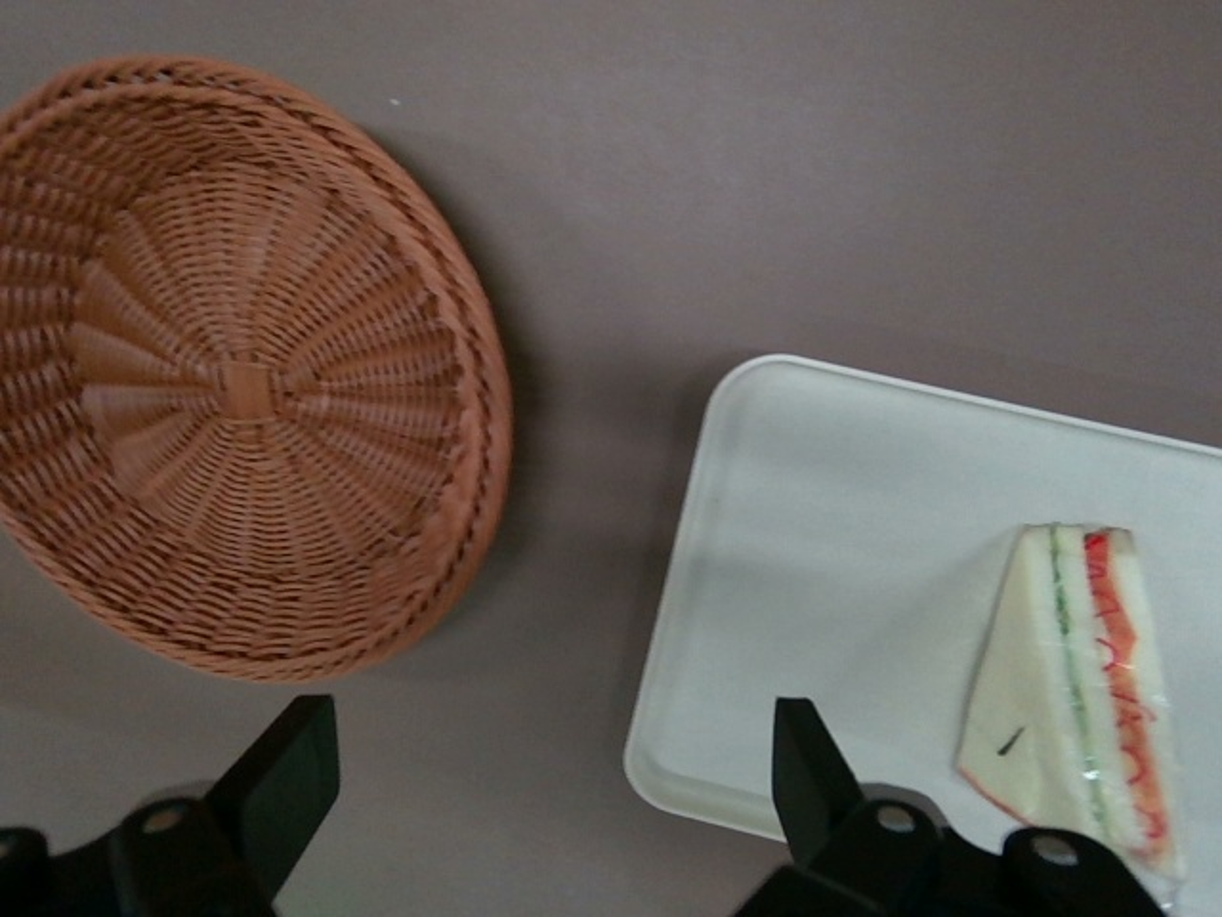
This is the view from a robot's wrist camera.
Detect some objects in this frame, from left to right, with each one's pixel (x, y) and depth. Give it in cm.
- brown wicker basket: [254, 392], 38.3 cm
- white plastic tray: [844, 537], 36.9 cm
- wrapped sandwich: [1068, 717], 30.8 cm

